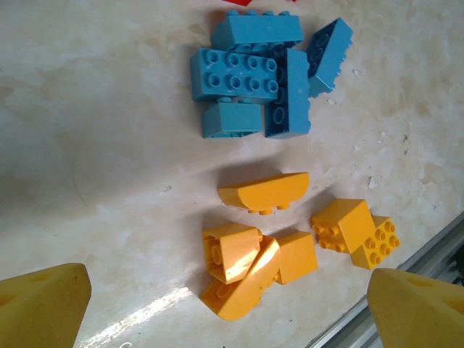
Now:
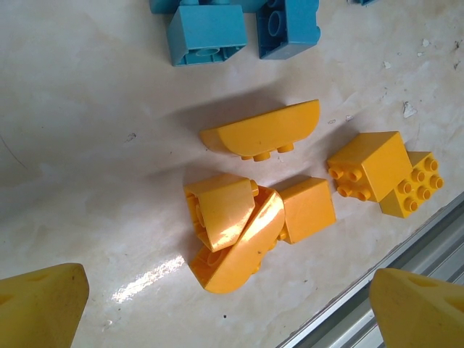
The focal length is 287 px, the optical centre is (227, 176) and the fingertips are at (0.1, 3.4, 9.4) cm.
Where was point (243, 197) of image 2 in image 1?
[252, 242]
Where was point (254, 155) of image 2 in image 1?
[261, 210]
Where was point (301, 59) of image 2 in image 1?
[295, 139]
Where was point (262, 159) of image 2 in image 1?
[265, 213]
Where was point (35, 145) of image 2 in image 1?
[97, 189]
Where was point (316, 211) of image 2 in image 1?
[303, 258]
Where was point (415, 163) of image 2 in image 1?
[378, 225]
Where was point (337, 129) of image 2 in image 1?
[319, 194]
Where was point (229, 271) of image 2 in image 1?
[237, 301]
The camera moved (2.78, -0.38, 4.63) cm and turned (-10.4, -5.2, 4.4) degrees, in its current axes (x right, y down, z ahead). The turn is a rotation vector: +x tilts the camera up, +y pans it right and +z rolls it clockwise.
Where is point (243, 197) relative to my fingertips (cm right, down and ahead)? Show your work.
Same point in image 1: (252, 242)
Lens distortion: small
Corrected for the turn = (252, 242) rotated by (10.4, 5.2, -4.4) degrees = (281, 186)
Disparity in x = 281 - 243 = 38 px
Pixels from centre = 281 - 227 = 54 px
Depth = (focal length · move right - pixels from centre · move ahead) / disparity = (287 · 2.78 - 54 · 4.63) / 38 = (797.86 - 250.02) / 38 = 547.84 / 38 = 14.4 cm
Right of the camera = (x - centre x) · depth / focal length = (243 - 227) · 14.4 / 287 = 0.8 cm
Down from the camera = (y - centre y) · depth / focal length = (197 - 176) · 14.4 / 287 = 1.1 cm
From the fingertips = (right, down, depth) - fingertips = (0.8, 1.1, 14.4) - (0.1, 3.4, 9.4) = (0.7, -2.3, 5.0) cm
Would the fingertips close on that exact spot? no
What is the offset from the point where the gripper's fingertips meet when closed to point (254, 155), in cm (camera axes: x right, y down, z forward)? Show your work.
Same point in image 1: (261, 210)
Lens distortion: small
Corrected for the turn = (261, 210) rotated by (10.4, 5.2, -4.4) degrees = (288, 154)
Disparity in x = 288 - 254 = 34 px
Pixels from centre = 288 - 227 = 61 px
Depth = (focal length · move right - pixels from centre · move ahead) / disparity = (287 · 2.78 - 61 · 4.63) / 34 = (797.86 - 282.43) / 34 = 515.43 / 34 = 15.2 cm
Right of the camera = (x - centre x) · depth / focal length = (254 - 227) · 15.2 / 287 = 1.4 cm
Down from the camera = (y - centre y) · depth / focal length = (155 - 176) · 15.2 / 287 = -1.1 cm
From the fingertips = (right, down, depth) - fingertips = (1.4, -1.1, 15.2) - (0.1, 3.4, 9.4) = (1.3, -4.5, 5.8) cm
Would the fingertips close on that exact spot? no
